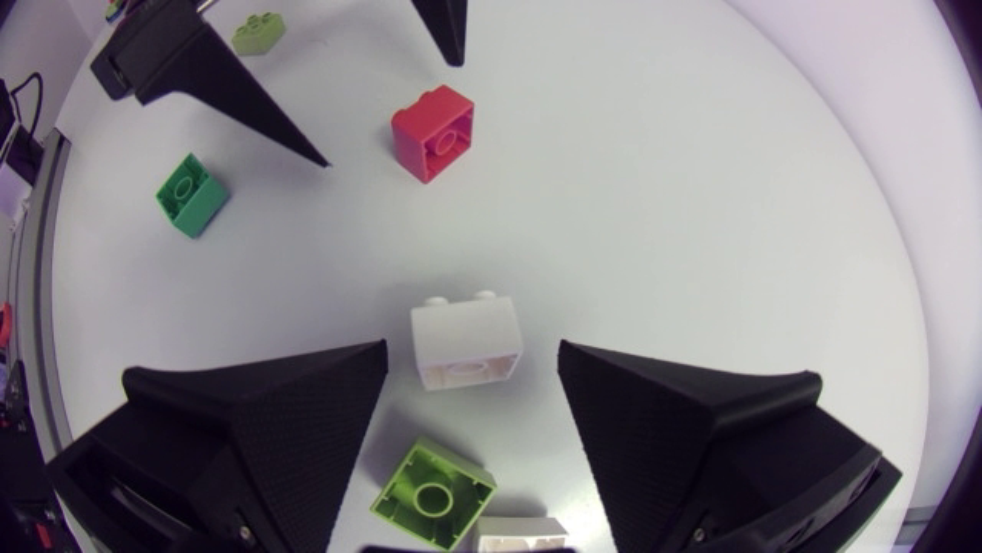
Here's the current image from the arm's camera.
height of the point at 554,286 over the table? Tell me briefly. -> Measured up from the table, the point at 554,286 is at 0.0 centimeters.
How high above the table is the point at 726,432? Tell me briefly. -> Measured up from the table, the point at 726,432 is at 9.0 centimeters.
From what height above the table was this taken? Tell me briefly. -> The camera is 13.8 centimeters above the table.
